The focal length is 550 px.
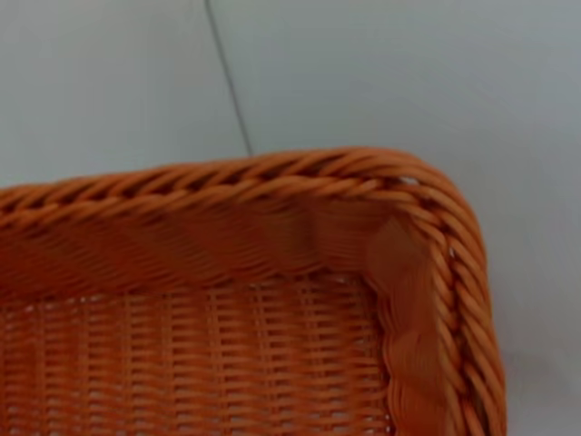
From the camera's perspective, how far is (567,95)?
7.46 inches

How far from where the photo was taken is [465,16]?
19.6cm

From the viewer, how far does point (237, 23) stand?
25.6cm

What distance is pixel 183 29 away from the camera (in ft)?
0.914

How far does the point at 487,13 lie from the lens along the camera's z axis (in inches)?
7.59
